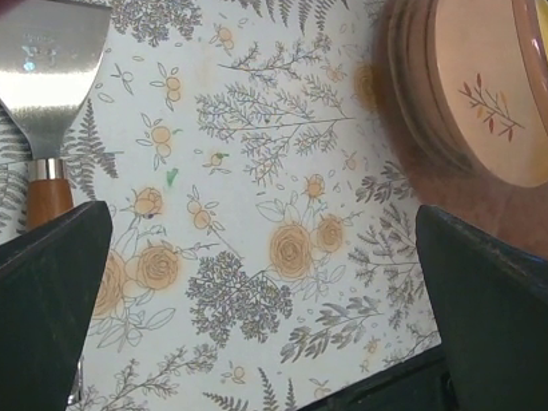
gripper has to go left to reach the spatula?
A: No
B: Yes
B: Yes
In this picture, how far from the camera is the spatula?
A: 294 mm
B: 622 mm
A: 294 mm
